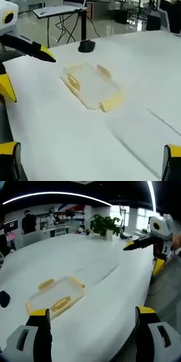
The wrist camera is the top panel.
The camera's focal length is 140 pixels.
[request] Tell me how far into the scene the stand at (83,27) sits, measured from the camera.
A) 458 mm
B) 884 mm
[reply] B) 884 mm
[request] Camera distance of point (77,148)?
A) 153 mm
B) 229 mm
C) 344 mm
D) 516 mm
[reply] B) 229 mm
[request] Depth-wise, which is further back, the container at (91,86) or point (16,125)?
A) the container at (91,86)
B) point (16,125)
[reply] A) the container at (91,86)
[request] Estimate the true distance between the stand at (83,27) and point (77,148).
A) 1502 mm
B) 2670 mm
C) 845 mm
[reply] C) 845 mm
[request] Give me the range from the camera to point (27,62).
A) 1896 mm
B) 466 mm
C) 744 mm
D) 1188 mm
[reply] B) 466 mm
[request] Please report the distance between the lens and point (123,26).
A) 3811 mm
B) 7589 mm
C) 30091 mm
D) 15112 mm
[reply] A) 3811 mm
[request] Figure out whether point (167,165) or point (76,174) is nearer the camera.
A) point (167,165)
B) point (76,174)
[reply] A) point (167,165)
